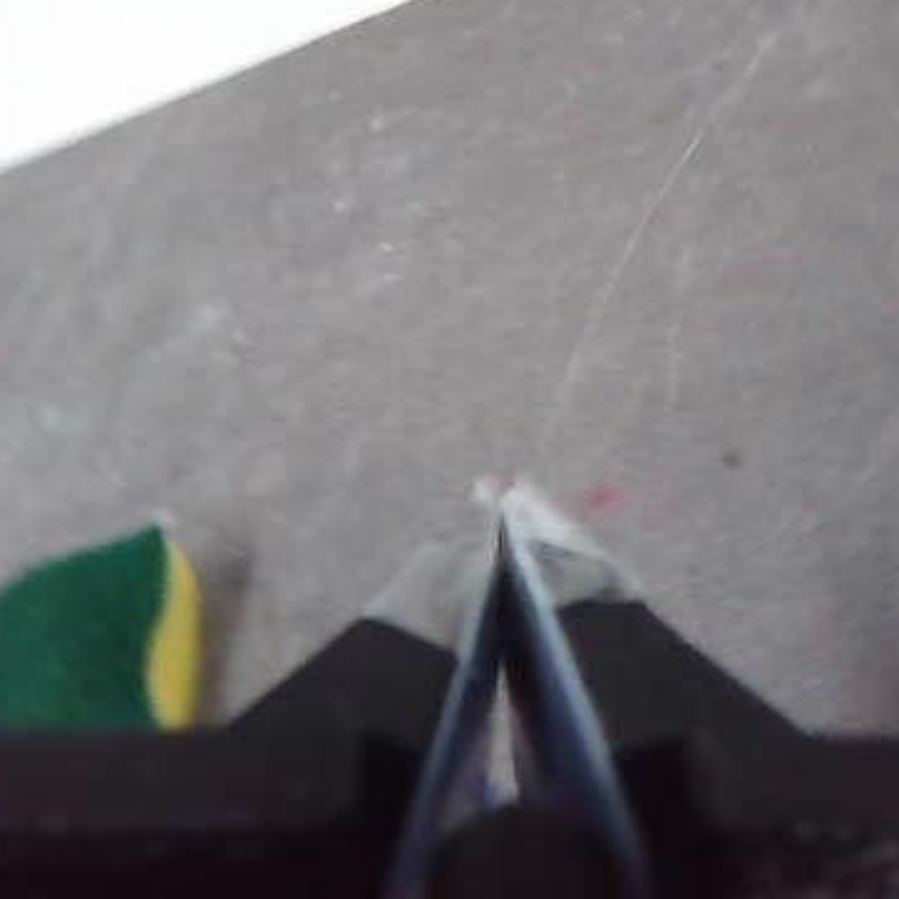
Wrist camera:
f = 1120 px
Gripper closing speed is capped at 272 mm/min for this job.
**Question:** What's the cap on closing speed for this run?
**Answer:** The closing speed is capped at 272 mm/min.

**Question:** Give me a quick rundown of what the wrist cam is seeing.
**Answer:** The view looks down past a dark gripper at a scuffed grey surface with a bright white area beyond its edge. A green and yellow sponge-like object is partly in view at the lower left. The image is fairly blurry.

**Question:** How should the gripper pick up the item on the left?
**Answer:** Close on it gently, since it looks like a soft sponge that will squash.

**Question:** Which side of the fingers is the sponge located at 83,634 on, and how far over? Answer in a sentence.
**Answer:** I'd say 11 cm left.

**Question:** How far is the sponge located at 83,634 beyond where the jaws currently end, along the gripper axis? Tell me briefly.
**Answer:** The sponge located at 83,634: 13 cm.

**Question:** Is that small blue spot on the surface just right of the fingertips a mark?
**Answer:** The spot is pinkish red, not blue.

